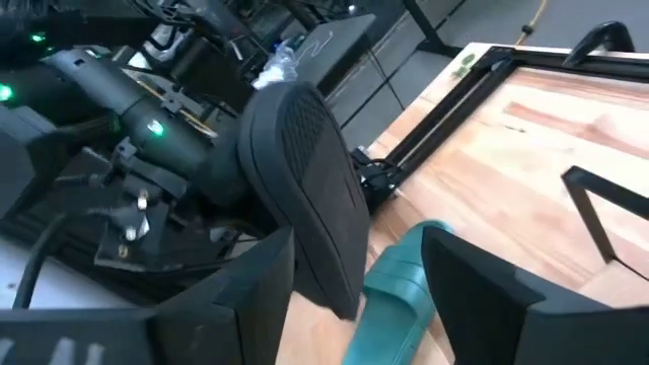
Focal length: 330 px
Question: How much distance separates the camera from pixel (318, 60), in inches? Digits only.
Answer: 39.7

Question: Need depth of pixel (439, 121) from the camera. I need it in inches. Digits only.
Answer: 25.0

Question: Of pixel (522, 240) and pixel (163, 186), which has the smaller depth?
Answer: pixel (163, 186)

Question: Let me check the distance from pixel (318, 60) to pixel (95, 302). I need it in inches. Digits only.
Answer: 32.3

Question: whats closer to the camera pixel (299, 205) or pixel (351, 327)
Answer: pixel (299, 205)

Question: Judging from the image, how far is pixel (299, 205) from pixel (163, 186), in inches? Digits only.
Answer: 3.3

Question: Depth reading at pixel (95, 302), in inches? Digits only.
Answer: 20.1

